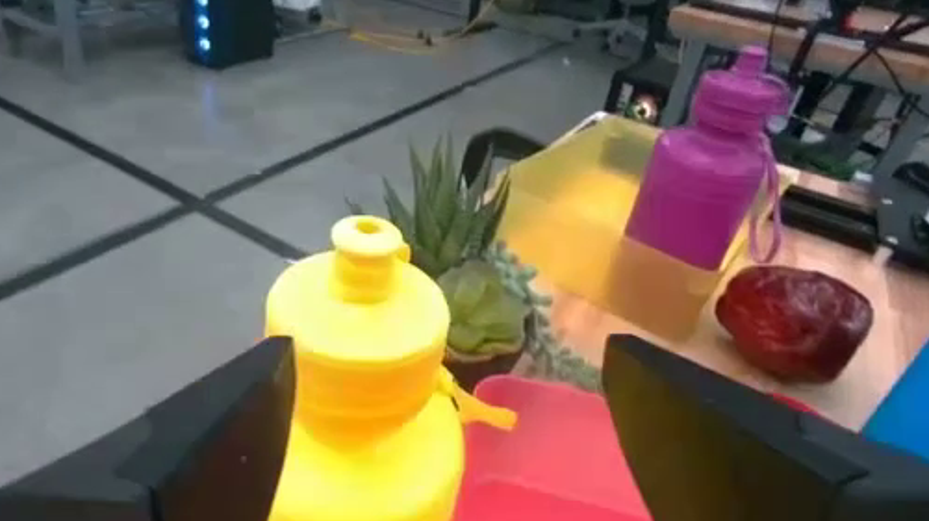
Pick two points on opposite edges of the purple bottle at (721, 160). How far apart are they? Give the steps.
True size ≈ 13.7 cm
Edges: (677, 259), (765, 62)
Size in pixels = √((765 − 677)² + (259 − 62)²) = 216 px
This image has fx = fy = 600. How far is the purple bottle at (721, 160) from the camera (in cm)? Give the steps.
Distance from the camera = focal length × true size / size in pixels = 600 × 13.7 / 216 = 38.1 cm
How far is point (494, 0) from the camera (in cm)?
474.8
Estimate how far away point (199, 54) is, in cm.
352.8
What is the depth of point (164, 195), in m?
2.210
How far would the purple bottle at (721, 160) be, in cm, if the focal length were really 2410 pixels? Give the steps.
Distance from the camera = focal length × true size / size in pixels = 2410 × 13.7 / 216 = 152.9 cm
